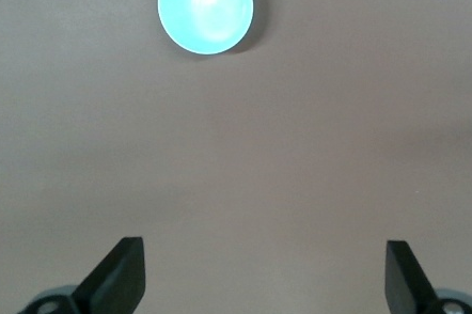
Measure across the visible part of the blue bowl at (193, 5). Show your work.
Physical size ≈ 12.0 cm
Edges: (158, 5), (252, 5)
Apparent size = 252 − 158 = 94 px
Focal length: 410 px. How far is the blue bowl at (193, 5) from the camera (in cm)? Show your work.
Depth = focal length × physical size / apparent size = 410 × 12.0 / 94 = 52.3 cm
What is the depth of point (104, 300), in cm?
11.7
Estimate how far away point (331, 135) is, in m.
0.582
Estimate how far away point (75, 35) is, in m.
0.572
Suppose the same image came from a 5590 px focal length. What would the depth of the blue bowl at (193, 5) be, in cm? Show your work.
Depth = focal length × physical size / apparent size = 5590 × 12.0 / 94 = 713.6 cm
